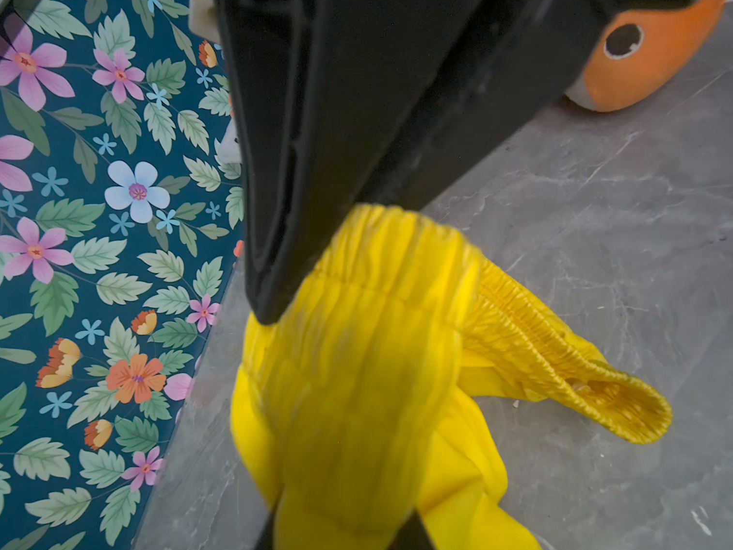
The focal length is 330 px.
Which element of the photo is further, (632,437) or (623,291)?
(623,291)

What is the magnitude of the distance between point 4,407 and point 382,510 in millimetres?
552

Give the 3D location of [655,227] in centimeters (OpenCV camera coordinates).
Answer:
(23.3, -3.5, 28.1)

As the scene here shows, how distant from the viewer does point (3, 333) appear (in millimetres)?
366

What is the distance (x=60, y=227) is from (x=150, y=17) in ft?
1.094

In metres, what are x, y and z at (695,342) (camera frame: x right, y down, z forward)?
(0.229, 0.044, 0.242)

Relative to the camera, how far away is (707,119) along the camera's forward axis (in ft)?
0.958

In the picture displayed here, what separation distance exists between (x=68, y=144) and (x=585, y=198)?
24.36 inches

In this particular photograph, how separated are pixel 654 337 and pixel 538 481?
132mm

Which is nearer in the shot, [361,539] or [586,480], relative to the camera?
[361,539]

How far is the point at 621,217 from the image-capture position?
0.295 metres

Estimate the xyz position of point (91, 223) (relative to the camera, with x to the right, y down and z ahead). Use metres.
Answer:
(-0.390, -0.069, 0.435)

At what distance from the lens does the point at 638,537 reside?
220mm

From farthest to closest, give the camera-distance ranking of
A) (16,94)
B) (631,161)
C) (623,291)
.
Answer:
1. (16,94)
2. (631,161)
3. (623,291)

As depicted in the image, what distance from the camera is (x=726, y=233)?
0.258 metres

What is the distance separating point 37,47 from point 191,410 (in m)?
0.500

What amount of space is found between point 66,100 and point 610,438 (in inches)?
26.88

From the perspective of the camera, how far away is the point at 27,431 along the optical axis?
0.385 meters

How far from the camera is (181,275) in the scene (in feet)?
1.764

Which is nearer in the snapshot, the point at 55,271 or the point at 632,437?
the point at 632,437

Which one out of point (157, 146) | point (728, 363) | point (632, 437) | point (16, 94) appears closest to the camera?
point (632, 437)

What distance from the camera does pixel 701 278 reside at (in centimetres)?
25.5

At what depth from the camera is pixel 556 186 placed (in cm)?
33.5
